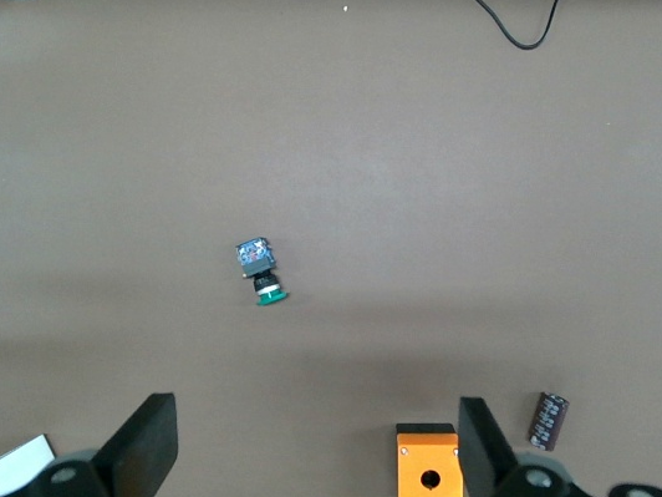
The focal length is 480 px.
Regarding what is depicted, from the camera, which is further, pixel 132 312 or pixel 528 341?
pixel 132 312

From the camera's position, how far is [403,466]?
1.781 ft

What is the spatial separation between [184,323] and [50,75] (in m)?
0.361

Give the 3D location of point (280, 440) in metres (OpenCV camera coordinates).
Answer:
(-0.063, 0.242, 0.617)

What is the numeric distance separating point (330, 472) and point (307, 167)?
384mm

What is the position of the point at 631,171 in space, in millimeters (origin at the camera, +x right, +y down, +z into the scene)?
(366, -94, 562)

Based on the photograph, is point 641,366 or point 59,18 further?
point 59,18

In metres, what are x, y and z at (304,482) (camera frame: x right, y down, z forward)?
(-0.033, 0.295, 0.617)

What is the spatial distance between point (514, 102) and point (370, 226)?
0.232 meters

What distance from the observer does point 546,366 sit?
58.2 cm

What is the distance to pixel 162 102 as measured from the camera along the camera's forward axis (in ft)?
2.006

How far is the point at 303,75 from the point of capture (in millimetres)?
594

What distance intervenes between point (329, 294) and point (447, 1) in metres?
0.389

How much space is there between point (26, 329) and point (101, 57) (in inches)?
14.27

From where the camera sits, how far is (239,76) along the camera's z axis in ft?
1.973

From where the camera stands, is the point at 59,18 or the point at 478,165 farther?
the point at 59,18

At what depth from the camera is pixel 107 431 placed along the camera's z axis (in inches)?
25.08

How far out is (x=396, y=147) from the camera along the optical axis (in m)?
0.587

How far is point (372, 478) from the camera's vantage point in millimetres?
609

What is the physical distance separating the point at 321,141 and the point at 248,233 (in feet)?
0.482

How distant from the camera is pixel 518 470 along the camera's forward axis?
0.109 metres
